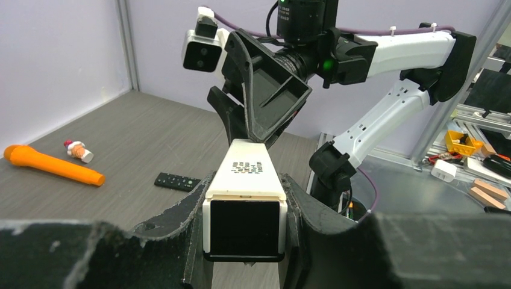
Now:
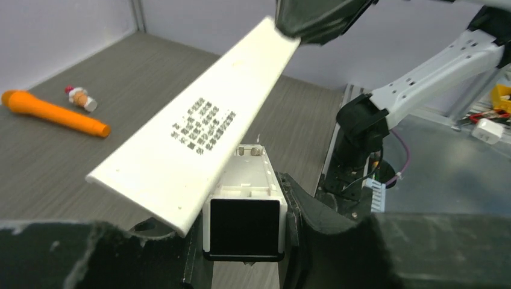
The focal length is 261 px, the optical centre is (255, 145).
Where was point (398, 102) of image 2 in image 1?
[355, 146]
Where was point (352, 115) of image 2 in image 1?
[321, 161]
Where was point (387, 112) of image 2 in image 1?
[349, 156]
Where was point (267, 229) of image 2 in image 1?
moved
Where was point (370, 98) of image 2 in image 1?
[334, 145]
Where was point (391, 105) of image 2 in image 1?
[350, 149]
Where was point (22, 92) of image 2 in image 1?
[24, 146]
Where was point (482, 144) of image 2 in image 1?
[441, 182]
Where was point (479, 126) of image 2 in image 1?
[436, 166]
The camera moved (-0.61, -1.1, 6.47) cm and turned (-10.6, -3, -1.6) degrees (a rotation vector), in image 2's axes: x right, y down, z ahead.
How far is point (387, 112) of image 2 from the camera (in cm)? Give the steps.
In image 1: (349, 156)
Lens distortion: small
Corrected for the turn = (349, 156) rotated by (10.6, 3, 1.6) degrees = (366, 110)
Disparity in x = 366 - 387 = -21 px
Pixels from centre = 366 - 255 = 111 px
Depth = (focal length × move right - pixels from centre × move ahead) / disparity = (261 × (-0.61) - 111 × 6.47) / (-21) = (-159.21 - 718.17) / (-21) = -877.38 / (-21) = 41.8 cm
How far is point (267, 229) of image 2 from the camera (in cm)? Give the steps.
In image 1: it moved, so can't triangulate
Depth by eye ≈ 9.1 cm
